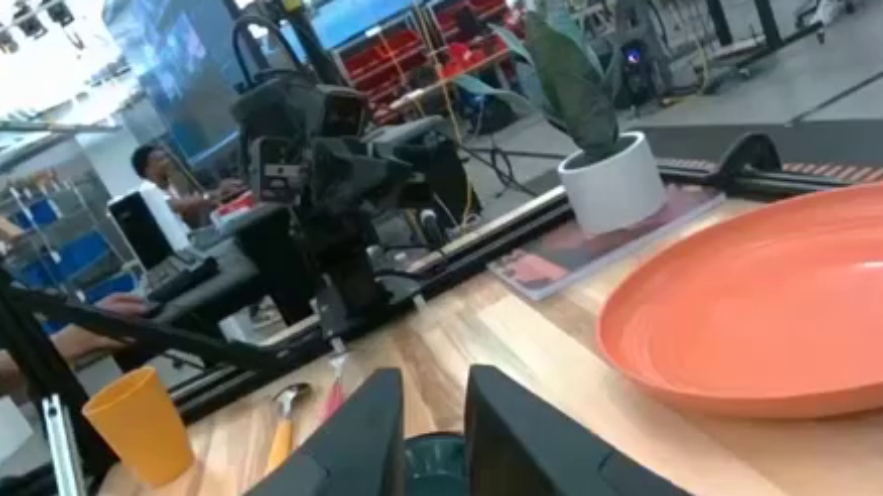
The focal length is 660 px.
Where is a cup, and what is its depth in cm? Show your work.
Pixel: (130, 410)
Edge pixels: (112, 382), (171, 479)
Apparent span = sqrt((171 - 112)^2 + (479 - 382)^2) = 114 px
Physical span ≈ 11.0 cm
Distance = focal length * physical span / apparent span = 660 * 11.0 / 114 = 63.7 cm
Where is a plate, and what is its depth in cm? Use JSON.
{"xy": [819, 309], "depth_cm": 41.7}
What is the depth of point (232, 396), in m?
0.77
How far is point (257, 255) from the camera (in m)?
1.16
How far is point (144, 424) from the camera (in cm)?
60.6
